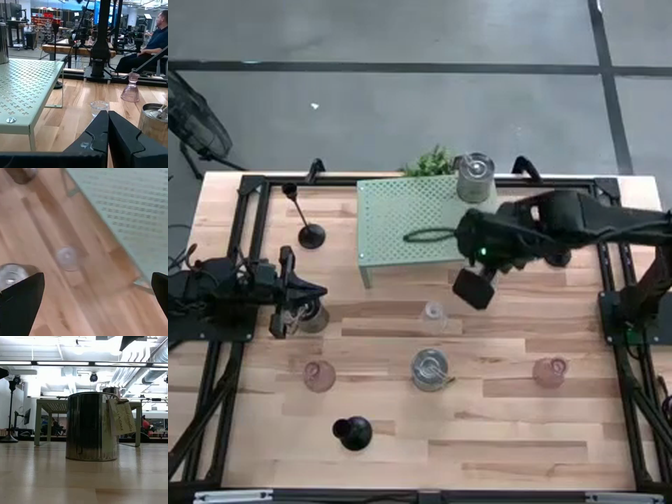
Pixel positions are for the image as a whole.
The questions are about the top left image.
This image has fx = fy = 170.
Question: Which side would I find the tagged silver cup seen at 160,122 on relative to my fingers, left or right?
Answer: Right, as far as I can tell.

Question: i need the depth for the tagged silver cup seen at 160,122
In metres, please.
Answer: The depth is 0.305 metres.

